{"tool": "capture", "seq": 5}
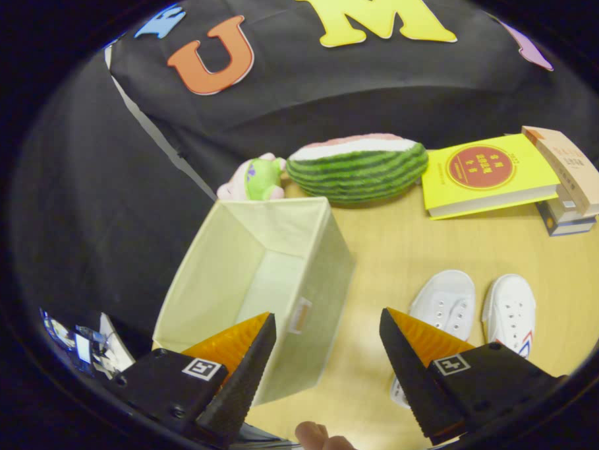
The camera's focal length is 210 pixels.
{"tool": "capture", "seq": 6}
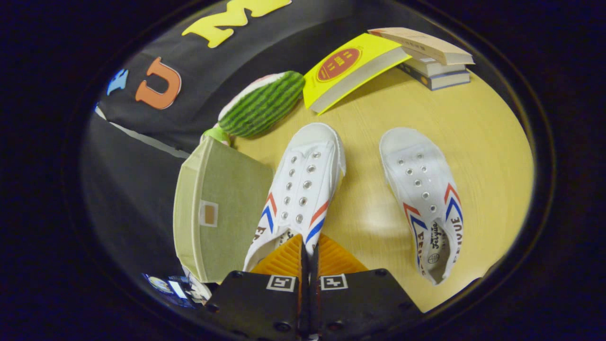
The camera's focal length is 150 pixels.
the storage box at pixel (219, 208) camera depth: 7.8 inches
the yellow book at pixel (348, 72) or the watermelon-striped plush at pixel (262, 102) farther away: the watermelon-striped plush
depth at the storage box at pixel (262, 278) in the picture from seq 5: 15.5 inches
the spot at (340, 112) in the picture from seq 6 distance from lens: 11.8 inches
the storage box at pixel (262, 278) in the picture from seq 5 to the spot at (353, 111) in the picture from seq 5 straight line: 21.1 inches
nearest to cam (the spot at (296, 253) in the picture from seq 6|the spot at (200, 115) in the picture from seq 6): the spot at (296, 253) in the picture from seq 6
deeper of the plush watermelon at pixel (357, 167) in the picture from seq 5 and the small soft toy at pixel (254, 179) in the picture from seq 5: the small soft toy
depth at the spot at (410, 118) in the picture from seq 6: 8.2 inches
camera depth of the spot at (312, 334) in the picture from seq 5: 8.3 inches
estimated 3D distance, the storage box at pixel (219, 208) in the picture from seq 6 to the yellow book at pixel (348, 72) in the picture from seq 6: 14.0 inches
